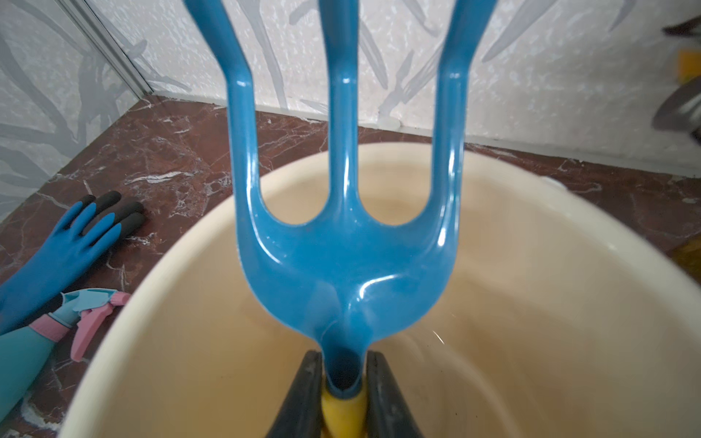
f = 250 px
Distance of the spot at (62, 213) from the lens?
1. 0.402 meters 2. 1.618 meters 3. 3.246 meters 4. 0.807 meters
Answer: 1.
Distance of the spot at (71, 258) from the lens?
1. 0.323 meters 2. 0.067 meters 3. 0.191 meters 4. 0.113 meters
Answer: 1.
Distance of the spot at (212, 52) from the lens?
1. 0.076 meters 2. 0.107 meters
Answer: 1.
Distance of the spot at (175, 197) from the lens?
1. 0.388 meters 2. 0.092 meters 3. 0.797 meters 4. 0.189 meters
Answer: 1.
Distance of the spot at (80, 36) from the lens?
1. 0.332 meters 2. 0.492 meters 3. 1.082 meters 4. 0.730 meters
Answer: 2.
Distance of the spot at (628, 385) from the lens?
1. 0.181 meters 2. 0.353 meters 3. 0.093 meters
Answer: 3.
